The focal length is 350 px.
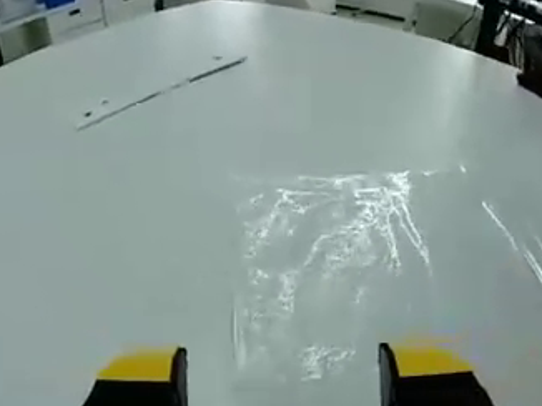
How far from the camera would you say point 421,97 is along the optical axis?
434 millimetres

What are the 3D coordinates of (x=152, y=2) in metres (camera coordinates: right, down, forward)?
(-0.864, -1.422, 2.125)

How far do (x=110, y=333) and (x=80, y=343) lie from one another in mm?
21

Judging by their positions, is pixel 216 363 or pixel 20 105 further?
pixel 20 105

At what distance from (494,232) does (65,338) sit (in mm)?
320

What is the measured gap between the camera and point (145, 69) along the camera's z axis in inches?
20.47

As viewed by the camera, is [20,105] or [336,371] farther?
[20,105]

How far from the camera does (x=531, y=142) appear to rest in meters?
0.353

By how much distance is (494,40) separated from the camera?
29.84 inches

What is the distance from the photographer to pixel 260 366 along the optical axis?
17.6cm

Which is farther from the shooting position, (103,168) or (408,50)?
(408,50)

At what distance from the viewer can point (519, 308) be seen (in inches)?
7.43

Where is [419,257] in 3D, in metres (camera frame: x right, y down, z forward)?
(0.104, 0.039, 0.230)

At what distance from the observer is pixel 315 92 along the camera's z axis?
0.436 metres

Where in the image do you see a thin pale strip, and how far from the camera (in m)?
[162, 94], 0.442 m

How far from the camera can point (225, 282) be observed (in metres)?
0.219

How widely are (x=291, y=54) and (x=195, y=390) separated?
535mm

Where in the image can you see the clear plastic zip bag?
[356,258]

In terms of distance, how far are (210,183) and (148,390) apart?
227 millimetres
